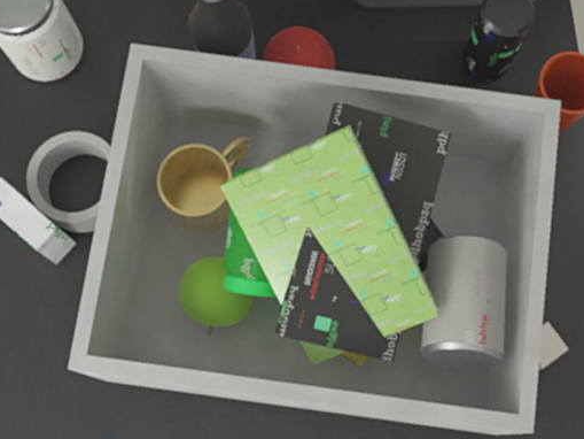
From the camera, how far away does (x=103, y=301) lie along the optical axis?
0.898m

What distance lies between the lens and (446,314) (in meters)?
0.882

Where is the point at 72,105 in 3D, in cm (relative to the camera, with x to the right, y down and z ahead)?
(-23.9, -12.4, 109.0)

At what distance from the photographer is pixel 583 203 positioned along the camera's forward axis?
1.055 meters

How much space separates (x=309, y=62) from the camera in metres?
1.023

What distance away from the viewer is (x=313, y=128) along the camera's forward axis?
41.15 inches

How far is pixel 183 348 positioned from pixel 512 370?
33.8 centimetres

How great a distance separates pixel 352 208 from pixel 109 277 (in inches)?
9.09

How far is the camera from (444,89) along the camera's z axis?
90.7 centimetres

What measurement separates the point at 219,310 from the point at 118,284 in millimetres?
100

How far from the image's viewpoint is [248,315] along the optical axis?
40.66 inches

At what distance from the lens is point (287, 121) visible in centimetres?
103.6

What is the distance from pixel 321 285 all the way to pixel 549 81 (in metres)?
0.358

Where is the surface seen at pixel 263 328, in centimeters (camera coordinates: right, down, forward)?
(-3.0, 11.2, 102.9)

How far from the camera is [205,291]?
965mm

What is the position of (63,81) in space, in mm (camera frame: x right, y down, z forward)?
(-250, -152, 1096)
